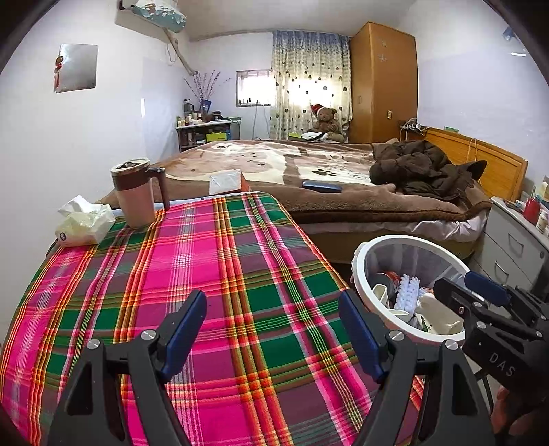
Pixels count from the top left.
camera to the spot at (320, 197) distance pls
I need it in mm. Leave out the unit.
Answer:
643
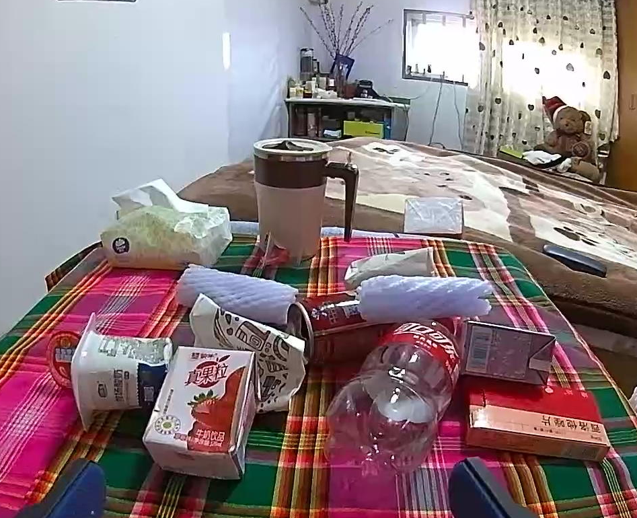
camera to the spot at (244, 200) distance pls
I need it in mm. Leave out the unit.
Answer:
839
